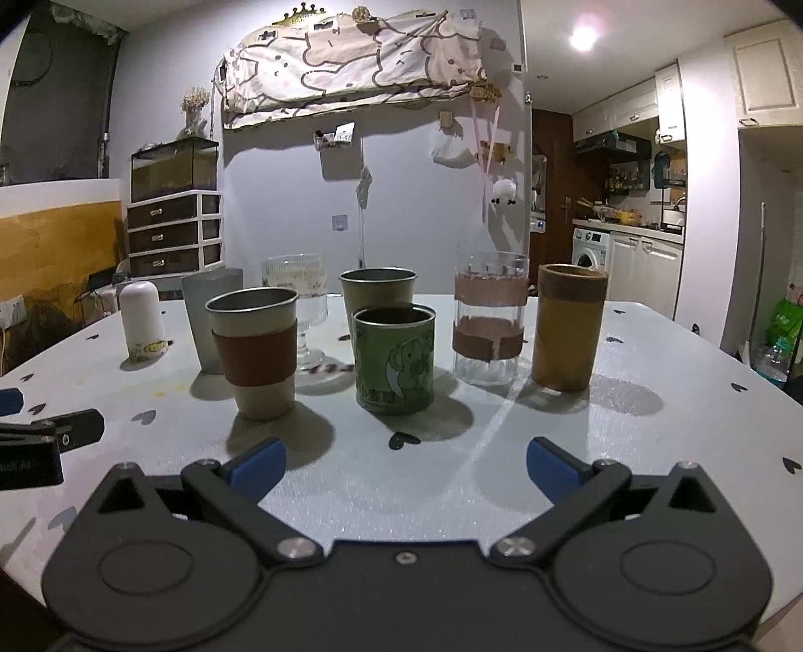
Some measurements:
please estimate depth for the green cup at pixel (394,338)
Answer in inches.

11.8in

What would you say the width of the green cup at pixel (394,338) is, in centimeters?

6.8cm

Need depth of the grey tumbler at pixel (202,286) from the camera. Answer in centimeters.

35.0cm

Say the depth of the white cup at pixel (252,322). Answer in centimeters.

26.6cm

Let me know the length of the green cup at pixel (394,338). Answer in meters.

0.105m

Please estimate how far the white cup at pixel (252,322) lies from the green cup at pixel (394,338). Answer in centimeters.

11.3cm

